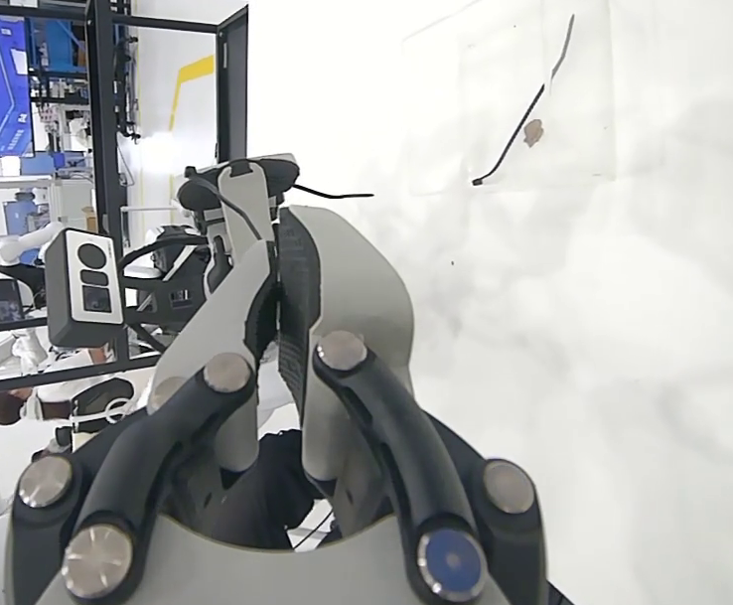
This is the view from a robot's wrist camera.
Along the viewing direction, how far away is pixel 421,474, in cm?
Roughly 7 cm from the viewpoint.
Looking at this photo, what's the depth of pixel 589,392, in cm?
It's about 27 cm away.
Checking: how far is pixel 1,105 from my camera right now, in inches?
Around 113 in.
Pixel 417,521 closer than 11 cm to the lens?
yes
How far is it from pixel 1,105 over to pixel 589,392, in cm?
It comes to 403 cm.
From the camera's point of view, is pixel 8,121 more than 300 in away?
no
